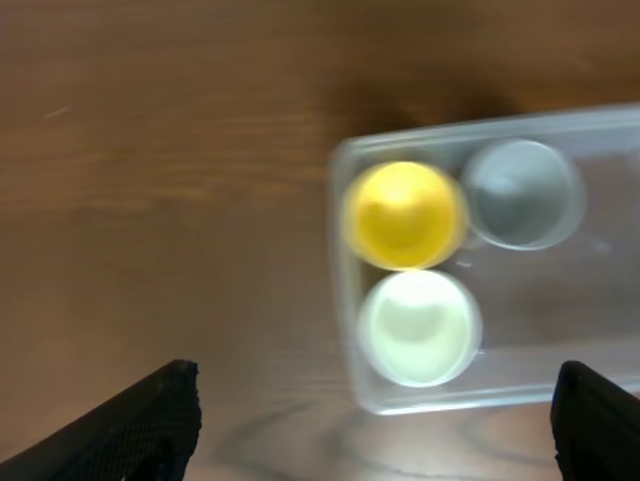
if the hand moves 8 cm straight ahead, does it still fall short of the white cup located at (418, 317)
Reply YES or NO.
YES
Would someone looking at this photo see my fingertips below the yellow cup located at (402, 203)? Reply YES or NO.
YES.
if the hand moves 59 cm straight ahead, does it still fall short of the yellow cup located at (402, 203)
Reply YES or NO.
NO
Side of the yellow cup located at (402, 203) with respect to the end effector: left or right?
Looks like right.
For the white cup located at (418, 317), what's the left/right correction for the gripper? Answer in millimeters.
Something like 34 mm right.
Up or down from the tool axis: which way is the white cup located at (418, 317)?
For pointing at the white cup located at (418, 317), the required vertical shift in the end effector's frame is down.
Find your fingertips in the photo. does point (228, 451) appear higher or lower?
Point (228, 451) is lower in the photo.
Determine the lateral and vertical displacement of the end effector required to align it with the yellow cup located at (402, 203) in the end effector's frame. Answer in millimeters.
Move the gripper 23 mm right and 64 mm down.
